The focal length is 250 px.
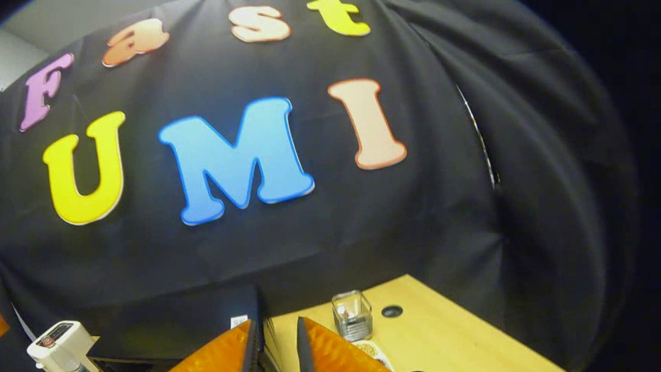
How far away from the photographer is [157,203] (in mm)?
496

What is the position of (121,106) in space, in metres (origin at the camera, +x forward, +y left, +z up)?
(0.456, 0.538, 0.284)

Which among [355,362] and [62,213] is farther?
[62,213]

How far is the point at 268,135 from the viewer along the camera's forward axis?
585 millimetres

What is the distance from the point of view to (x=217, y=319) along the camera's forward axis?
0.316 metres

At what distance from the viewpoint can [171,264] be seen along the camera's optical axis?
50.4 cm

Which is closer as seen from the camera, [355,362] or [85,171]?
[355,362]

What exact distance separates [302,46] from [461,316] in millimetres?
917

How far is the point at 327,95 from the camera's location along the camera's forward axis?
63.7cm

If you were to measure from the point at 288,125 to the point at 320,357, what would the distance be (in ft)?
1.926

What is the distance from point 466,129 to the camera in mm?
774

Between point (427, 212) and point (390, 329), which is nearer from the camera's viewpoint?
point (390, 329)

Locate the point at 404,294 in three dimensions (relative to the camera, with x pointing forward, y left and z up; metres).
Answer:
(0.616, -0.229, -0.332)

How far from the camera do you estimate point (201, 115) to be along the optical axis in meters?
0.533

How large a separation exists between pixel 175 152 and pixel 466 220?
3.035 ft

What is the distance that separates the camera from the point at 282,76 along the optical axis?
0.602 metres

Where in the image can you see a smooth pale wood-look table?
(453,360)

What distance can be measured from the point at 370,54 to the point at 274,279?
828 mm
